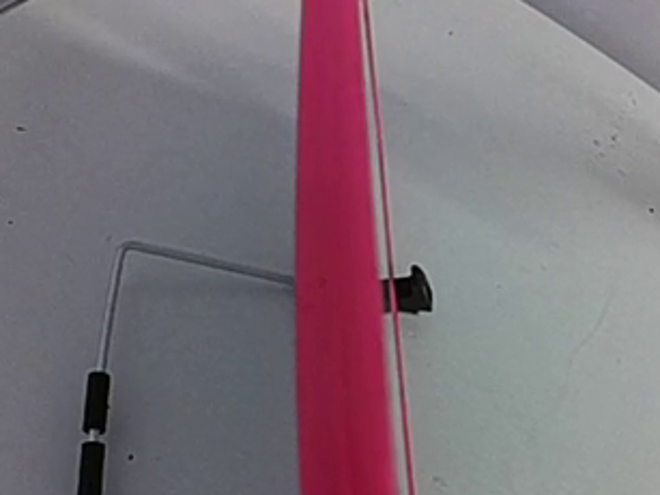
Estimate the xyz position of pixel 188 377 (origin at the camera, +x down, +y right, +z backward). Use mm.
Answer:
(61, -69, -346)

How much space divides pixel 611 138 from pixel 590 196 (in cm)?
9.2

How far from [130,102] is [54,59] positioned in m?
0.067

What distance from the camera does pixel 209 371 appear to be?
351 mm

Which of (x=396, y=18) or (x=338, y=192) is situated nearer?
(x=338, y=192)

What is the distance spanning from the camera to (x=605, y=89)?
2.078ft

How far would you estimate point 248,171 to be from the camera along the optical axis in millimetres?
441

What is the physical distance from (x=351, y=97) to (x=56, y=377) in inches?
11.84

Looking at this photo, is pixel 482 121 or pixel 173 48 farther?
pixel 482 121

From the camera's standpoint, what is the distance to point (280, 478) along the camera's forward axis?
0.326 meters

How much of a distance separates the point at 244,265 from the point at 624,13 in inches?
19.59

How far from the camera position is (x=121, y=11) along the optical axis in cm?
50.9

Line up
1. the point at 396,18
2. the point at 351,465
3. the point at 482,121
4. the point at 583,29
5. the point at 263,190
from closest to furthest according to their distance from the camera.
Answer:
the point at 351,465 < the point at 263,190 < the point at 482,121 < the point at 396,18 < the point at 583,29

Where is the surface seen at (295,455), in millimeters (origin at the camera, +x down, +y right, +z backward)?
(97, -17, -335)

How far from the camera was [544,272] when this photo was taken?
45.8 cm

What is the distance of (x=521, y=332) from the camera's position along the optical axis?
1.385 feet

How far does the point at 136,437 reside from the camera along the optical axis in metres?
0.320

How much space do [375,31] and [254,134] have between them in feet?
0.577

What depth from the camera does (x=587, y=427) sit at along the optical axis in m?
0.392

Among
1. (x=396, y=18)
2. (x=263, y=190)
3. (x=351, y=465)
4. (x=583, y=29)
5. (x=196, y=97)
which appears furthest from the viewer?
(x=583, y=29)

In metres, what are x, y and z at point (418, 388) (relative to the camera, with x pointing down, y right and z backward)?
(0.074, 0.046, -0.378)

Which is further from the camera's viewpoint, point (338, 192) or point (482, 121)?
point (482, 121)
